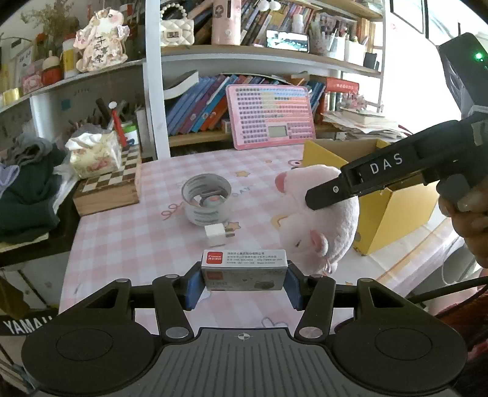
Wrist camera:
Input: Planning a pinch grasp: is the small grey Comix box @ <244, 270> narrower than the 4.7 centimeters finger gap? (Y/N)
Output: Y
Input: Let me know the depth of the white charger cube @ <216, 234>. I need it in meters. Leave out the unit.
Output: 0.334
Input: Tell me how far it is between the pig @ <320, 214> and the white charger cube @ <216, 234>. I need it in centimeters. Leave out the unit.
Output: 18.8
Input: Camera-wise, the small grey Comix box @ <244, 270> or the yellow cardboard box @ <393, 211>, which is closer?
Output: small grey Comix box
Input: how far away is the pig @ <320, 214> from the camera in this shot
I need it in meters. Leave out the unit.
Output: 0.181
